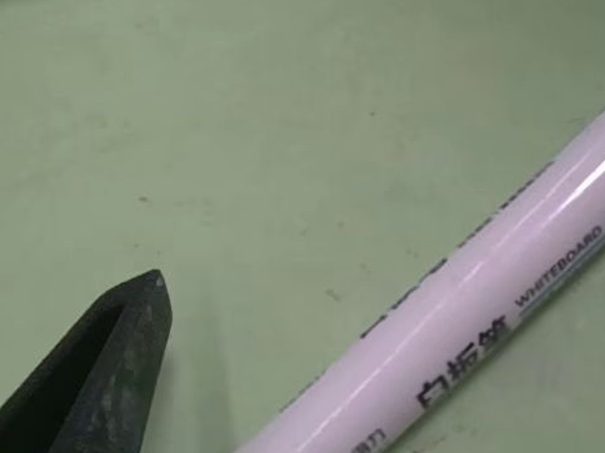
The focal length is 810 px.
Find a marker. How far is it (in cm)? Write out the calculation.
Pixel: (489, 283)
Endpoints: (371, 327), (440, 400)
Size in the image = √((440 − 371)² + (400 − 327)²) = 100 px
Physical size ≈ 1.5 cm
Distance = focal length × physical size / size in the image = 810 × 1.5 / 100 = 12.2 cm
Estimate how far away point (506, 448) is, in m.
0.131
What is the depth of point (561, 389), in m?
0.132
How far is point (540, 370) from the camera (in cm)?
13.3
